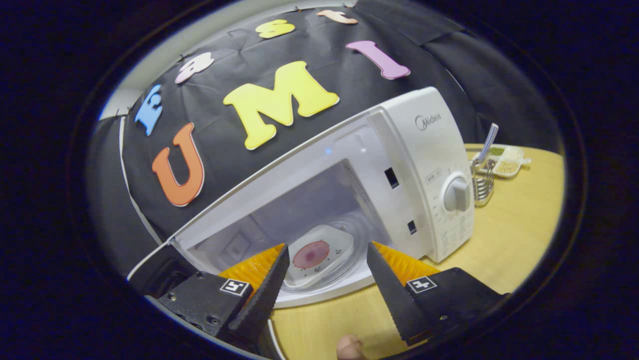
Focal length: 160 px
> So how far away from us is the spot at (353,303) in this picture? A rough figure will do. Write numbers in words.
seven inches
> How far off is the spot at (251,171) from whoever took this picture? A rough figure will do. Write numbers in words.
eighteen inches
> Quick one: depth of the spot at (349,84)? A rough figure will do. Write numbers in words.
seventeen inches
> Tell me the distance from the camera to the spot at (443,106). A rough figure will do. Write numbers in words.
four inches
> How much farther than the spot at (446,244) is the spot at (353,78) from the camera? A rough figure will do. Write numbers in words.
eleven inches
